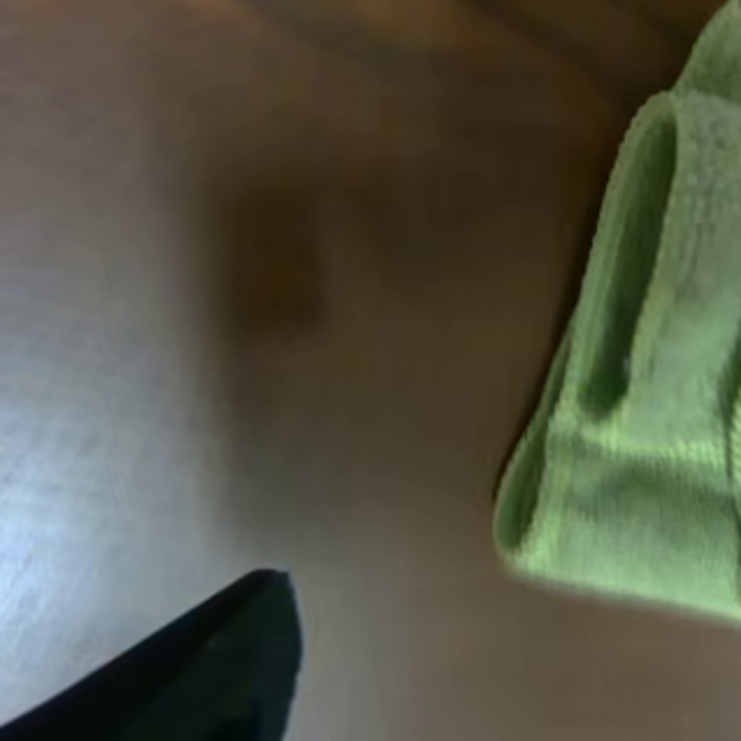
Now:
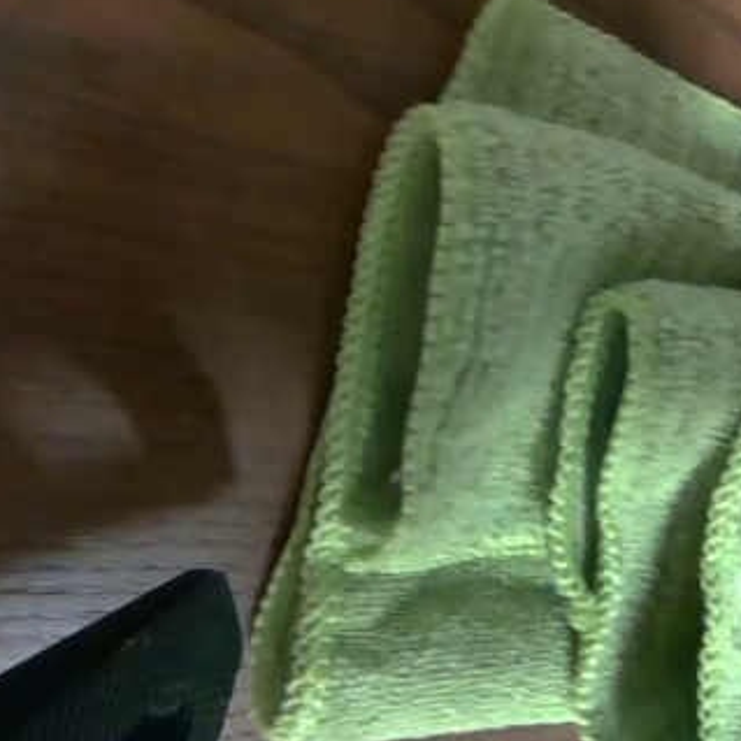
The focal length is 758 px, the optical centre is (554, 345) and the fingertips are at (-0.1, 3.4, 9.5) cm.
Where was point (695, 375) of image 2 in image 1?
out of view
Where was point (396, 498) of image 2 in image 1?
[623, 382]
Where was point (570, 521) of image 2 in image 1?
out of view
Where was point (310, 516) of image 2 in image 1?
[549, 404]
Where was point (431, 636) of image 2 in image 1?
[634, 506]
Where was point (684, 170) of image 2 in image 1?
out of view
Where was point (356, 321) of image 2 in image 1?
[597, 254]
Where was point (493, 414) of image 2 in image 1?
[696, 333]
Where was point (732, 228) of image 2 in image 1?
out of view
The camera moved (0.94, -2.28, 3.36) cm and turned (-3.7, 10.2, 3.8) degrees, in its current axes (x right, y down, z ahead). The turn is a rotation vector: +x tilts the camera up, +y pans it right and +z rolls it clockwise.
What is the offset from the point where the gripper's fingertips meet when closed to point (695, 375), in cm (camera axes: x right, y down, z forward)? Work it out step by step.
Match in image 1: out of view, so can't triangulate
Depth by eye: about 11.8 cm
Right of the camera = (x - centre x) * depth / focal length = (695 - 554) * 11.8 / 758 = 2.2 cm
Down from the camera = (y - centre y) * depth / focal length = (375 - 345) * 11.8 / 758 = 0.5 cm
Offset = (right, down, depth) - fingertips = (2.2, 0.5, 11.8) - (-0.1, 3.4, 9.5) = (2.3, -2.9, 2.3) cm
Is that point where the fingertips would close? no
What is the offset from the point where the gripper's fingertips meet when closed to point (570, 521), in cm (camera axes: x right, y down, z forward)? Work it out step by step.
Match in image 1: out of view, so can't triangulate
Depth by eye: about 12.0 cm
Right of the camera = (x - centre x) * depth / focal length = (570 - 554) * 12.0 / 758 = 0.3 cm
Down from the camera = (y - centre y) * depth / focal length = (521 - 345) * 12.0 / 758 = 2.8 cm
Offset = (right, down, depth) - fingertips = (0.3, 2.8, 12.0) - (-0.1, 3.4, 9.5) = (0.4, -0.6, 2.5) cm
Is that point where the fingertips would close? no
